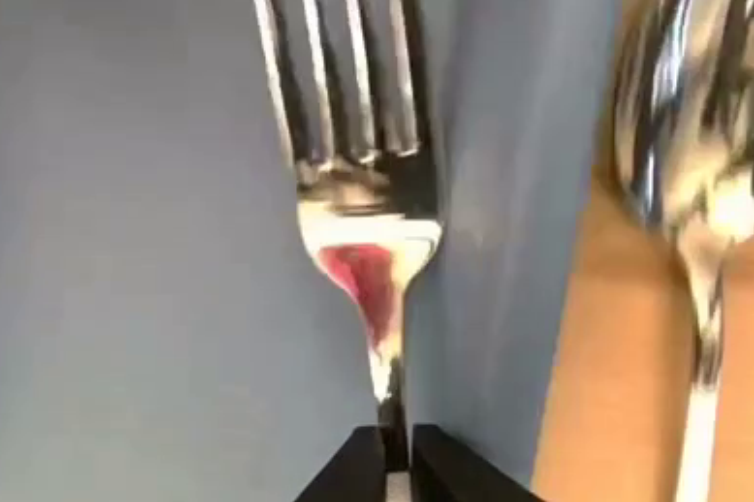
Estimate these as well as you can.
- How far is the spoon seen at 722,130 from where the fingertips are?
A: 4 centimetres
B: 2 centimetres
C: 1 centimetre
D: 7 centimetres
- D
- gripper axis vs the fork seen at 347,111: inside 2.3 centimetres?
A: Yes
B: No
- B
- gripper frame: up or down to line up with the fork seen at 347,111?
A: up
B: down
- A
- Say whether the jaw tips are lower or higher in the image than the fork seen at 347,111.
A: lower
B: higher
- A
